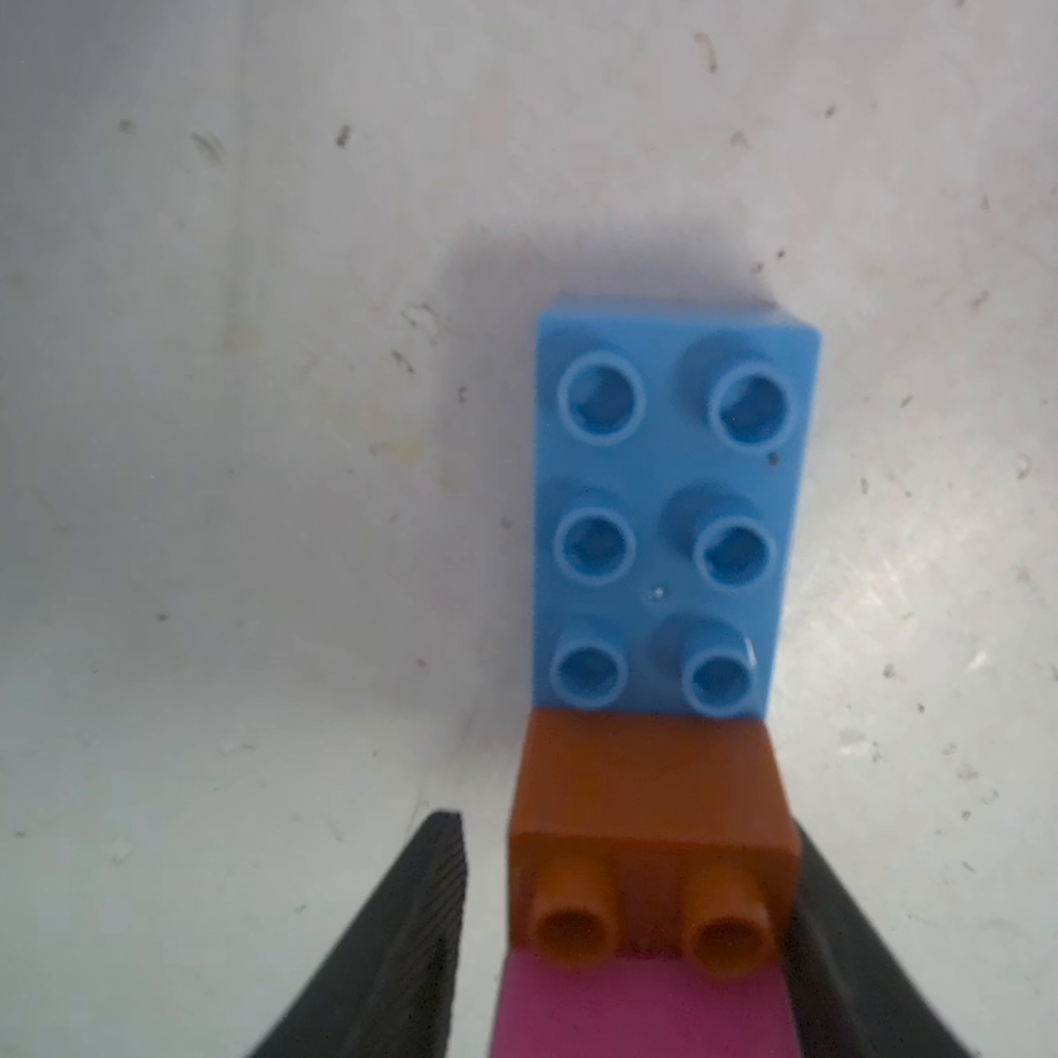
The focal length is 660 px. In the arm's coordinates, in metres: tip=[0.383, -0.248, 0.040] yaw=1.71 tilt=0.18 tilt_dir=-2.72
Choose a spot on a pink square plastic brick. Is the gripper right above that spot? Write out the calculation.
Pink square plastic brick: pixel (639, 1016)
Spot straight below the gripper: (620, 850)
Offset right in the image ≈ 0.004 m
Offset up in the image ≈ 0.005 m (measured in the arm's xy plane; from this camera angle, the point appears below the landing spot)
Image right, in the arm's axes = (cos(yaw), sin(yaw)) = (cos(1.71), sin(1.71)) = (-0.139, 0.990)
Image up, in the arm's axes = (-sin(yaw), cos(yaw)) = (-0.990, -0.139)
Move = offset right × image right + offset up × image up = 0.004 × (-0.139, 0.990) + 0.005 × (-0.990, -0.139) = (-0.006, 0.003) m
Goal = tip + move = (0.383, -0.248) + (-0.006, 0.003) = (0.377, -0.245) m
Distance to move = √((-0.006)² + 0.003²) = 0.007 m
Lined up (within 0.02 m)? 0.007 < 0.02, so yes
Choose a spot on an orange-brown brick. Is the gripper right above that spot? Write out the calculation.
Orange-brown brick: pixel (649, 791)
Spot straight below the gripper: (620, 850)
Offset right in the image ≈ 0.004 m
Offset up in the image ≈ 0.022 m
Image right, in the arm's axes = (cos(yaw), sin(yaw)) = (cos(1.71), sin(1.71)) = (-0.139, 0.990)
Image up, in the arm's axes = (-sin(yaw), cos(yaw)) = (-0.990, -0.139)
Move = offset right × image right + offset up × image up = 0.004 × (-0.139, 0.990) + 0.022 × (-0.990, -0.139) = (-0.022, 0.001) m
Goal = tip + move = (0.383, -0.248) + (-0.022, 0.001) = (0.361, -0.247) m
Distance to move = √((-0.022)² + 0.001²) = 0.022 m
Lined up (within 0.02 m)? 0.022 ≥ 0.02, so no
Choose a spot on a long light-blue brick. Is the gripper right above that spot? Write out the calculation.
Long light-blue brick: pixel (668, 508)
Spot straight below the gripper: (620, 850)
Offset right in the image ≈ 0.006 m
Offset up in the image ≈ 0.050 m
Image right, in the arm's axes = (cos(yaw), sin(yaw)) = (cos(1.71), sin(1.71)) = (-0.139, 0.990)
Image up, in the arm's axes = (-sin(yaw), cos(yaw)) = (-0.990, -0.139)
Move = offset right × image right + offset up × image up = 0.006 × (-0.139, 0.990) + 0.050 × (-0.990, -0.139) = (-0.050, -0.001) m
Goal = tip + move = (0.383, -0.248) + (-0.050, -0.001) = (0.333, -0.249) m
Distance to move = √((-0.050)² + (-0.001)²) = 0.050 m
Lined up (within 0.02 m)? 0.050 ≥ 0.02, so no
